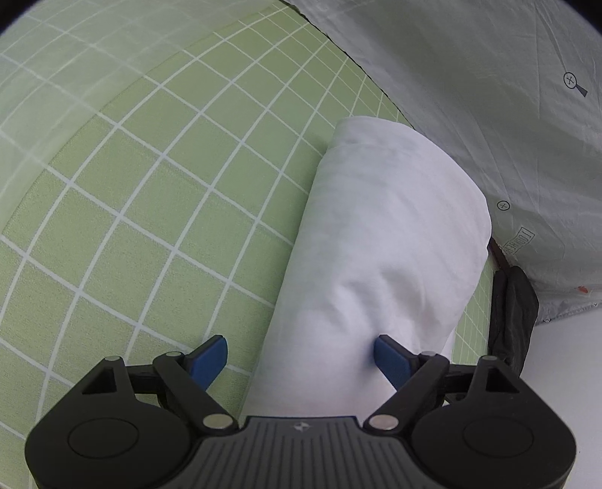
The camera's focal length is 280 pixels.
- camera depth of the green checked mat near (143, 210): 5.3 inches
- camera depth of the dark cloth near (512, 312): 18.6 inches
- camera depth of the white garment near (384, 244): 6.0 inches
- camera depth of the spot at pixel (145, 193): 5.3 inches
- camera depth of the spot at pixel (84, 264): 4.3 inches
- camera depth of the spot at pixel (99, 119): 4.6 inches
